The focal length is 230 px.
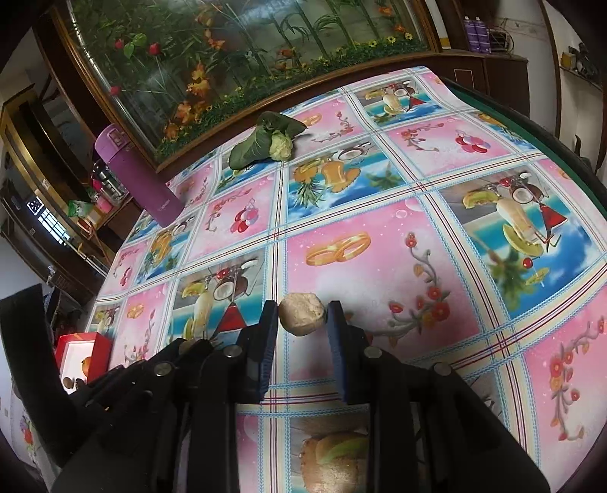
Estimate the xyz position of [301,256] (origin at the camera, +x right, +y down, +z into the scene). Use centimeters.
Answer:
(0.1, 0.5, 19.5)

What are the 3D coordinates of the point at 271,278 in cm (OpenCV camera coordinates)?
(-2.4, 2.4, 19.3)

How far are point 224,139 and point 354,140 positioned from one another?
3.416 feet

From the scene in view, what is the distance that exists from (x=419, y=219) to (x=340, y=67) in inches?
44.52

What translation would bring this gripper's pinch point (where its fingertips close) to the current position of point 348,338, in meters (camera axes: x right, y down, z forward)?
(0.018, -0.001, -0.041)

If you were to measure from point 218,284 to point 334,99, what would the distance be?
1.206 feet

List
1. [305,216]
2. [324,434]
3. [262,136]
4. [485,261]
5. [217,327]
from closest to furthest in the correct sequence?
1. [324,434]
2. [485,261]
3. [217,327]
4. [305,216]
5. [262,136]

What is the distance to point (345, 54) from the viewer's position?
0.84 metres

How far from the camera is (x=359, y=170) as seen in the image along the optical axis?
0.790 ft

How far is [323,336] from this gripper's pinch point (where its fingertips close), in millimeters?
27

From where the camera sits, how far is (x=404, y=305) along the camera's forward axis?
0.13m

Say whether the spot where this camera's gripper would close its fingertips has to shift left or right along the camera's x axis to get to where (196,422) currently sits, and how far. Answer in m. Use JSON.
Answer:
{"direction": "left", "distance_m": 0.029}

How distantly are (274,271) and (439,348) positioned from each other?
0.461 feet

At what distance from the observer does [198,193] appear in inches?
16.53

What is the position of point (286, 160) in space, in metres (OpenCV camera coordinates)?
(-0.021, -0.134, 0.331)

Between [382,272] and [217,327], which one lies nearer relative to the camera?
[382,272]

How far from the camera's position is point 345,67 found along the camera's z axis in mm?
871

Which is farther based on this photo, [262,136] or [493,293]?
[262,136]

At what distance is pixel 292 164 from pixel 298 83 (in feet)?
3.12

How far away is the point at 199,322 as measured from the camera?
0.20m

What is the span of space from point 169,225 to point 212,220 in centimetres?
14.5

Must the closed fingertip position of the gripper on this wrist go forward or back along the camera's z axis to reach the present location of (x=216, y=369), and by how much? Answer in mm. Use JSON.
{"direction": "back", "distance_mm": 63}

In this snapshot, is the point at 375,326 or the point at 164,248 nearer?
the point at 375,326

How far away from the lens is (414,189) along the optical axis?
18.9cm

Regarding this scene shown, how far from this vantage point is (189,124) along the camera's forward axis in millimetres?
1067

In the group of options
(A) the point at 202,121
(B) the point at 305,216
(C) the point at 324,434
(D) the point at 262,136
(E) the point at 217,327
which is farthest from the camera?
(A) the point at 202,121

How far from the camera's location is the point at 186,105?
38.32 inches
